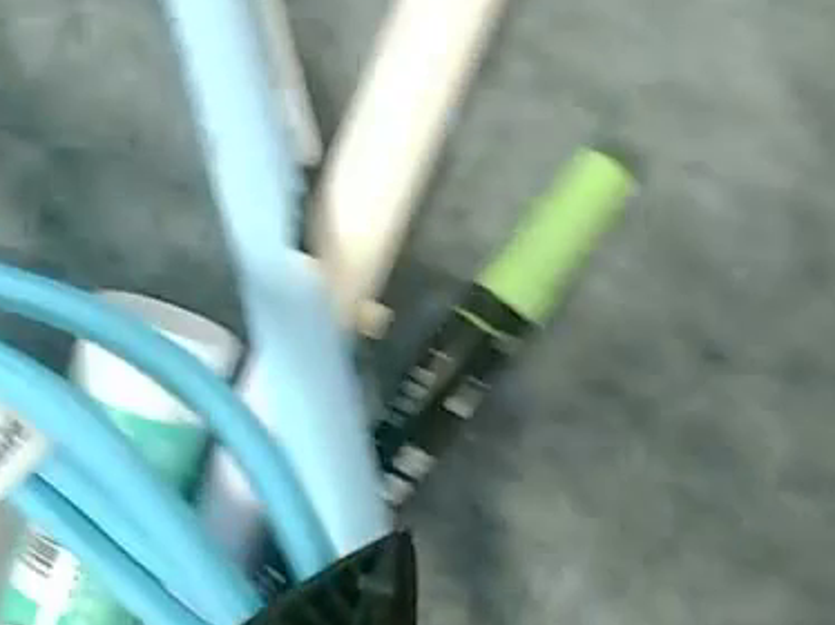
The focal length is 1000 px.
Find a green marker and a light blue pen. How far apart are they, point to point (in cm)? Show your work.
Green marker: pixel (519, 289), depth ≈ 14.7 cm
Light blue pen: pixel (300, 371), depth ≈ 13.9 cm
Difference across the image ≈ 3.3 cm
Depth difference = 14.7 - 13.9 = 0.8 cm
Distance = sqrt(difference across the image^2 + depth difference^2) = sqrt(3.3^2 + 0.8^2) = 3.4 cm
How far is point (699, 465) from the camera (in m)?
0.16
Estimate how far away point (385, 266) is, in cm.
15.0
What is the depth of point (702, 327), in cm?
15.5
